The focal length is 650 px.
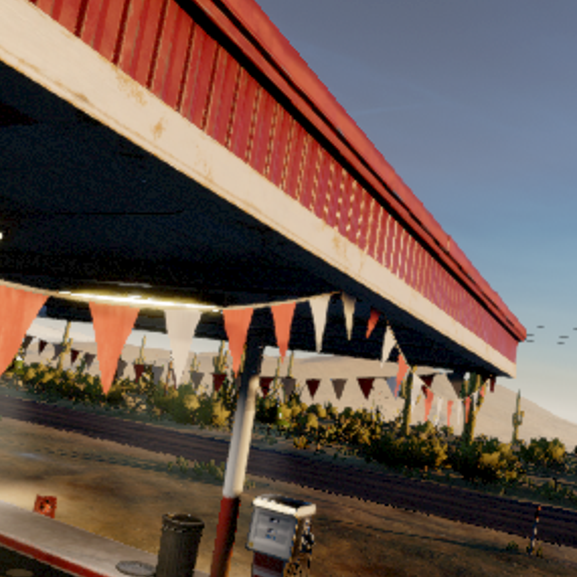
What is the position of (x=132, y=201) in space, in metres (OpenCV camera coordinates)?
(-1.04, -0.58, 4.17)

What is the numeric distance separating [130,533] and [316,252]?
10650mm

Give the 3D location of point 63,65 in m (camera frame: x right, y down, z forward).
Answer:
(-0.67, -0.66, 1.86)

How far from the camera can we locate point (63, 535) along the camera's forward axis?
35.8ft

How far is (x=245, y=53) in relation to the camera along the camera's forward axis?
266 centimetres

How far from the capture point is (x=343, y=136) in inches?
140

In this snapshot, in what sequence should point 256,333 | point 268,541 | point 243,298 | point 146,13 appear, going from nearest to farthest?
point 146,13
point 243,298
point 268,541
point 256,333

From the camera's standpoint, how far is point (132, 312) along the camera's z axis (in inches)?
106

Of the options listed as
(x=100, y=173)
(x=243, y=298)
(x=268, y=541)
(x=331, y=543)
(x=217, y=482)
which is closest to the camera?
(x=100, y=173)

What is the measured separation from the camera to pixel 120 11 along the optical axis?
209cm

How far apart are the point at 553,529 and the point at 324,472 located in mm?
8074

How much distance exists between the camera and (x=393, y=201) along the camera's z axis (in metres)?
4.49

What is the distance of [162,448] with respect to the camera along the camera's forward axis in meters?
24.1

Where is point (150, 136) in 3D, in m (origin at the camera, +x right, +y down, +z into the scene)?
(-0.49, -0.54, 2.24)

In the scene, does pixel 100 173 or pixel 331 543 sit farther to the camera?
pixel 331 543

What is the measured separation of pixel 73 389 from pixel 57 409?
9.16 m

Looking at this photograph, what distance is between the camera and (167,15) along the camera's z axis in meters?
2.31

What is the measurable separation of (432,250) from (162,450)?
65.2ft

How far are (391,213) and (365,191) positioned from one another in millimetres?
499

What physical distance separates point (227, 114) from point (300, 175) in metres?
0.74

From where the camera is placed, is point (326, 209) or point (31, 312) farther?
point (326, 209)

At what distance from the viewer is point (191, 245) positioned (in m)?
5.36

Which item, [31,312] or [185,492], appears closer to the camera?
[31,312]
